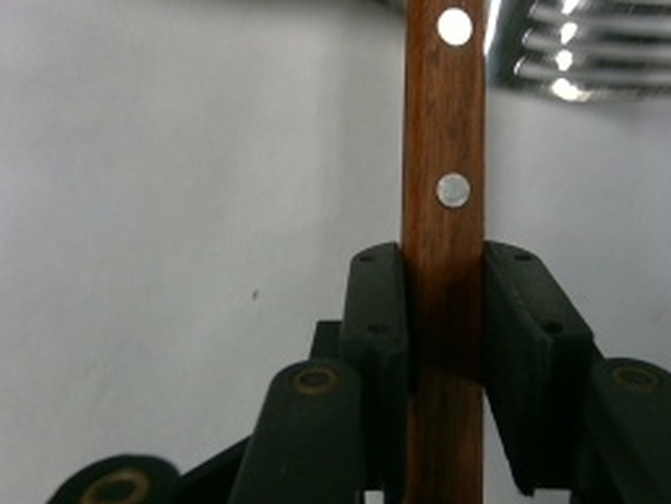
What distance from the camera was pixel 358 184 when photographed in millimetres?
126

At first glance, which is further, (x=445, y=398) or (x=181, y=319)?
(x=181, y=319)

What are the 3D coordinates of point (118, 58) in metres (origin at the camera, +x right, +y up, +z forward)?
(-0.048, 0.043, 0.132)

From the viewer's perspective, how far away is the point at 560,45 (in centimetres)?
11.8

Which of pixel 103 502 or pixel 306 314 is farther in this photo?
pixel 306 314

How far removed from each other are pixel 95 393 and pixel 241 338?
3.6 centimetres

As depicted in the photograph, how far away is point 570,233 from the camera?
121 mm

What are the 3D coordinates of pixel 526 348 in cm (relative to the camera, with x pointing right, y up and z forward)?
(2.4, -1.2, 7.0)

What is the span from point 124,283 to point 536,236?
3.68 inches

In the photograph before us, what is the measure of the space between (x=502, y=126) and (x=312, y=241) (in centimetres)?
4.9

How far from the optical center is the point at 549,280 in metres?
0.080

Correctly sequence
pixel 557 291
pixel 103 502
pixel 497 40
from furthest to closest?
pixel 497 40 > pixel 557 291 > pixel 103 502

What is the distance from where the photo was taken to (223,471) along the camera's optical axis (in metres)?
0.065

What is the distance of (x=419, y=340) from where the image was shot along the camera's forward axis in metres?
0.086

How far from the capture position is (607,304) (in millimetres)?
120

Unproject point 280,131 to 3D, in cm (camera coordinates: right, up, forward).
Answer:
(-1.2, 2.7, 12.8)

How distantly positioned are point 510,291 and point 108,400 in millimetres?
99

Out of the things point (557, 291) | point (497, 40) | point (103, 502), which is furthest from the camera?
point (497, 40)

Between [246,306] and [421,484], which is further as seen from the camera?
[246,306]

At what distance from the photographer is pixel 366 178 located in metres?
0.126

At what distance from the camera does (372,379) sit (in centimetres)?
6.9

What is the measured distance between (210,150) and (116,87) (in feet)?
0.084

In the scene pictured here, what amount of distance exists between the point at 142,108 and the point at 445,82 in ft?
0.254
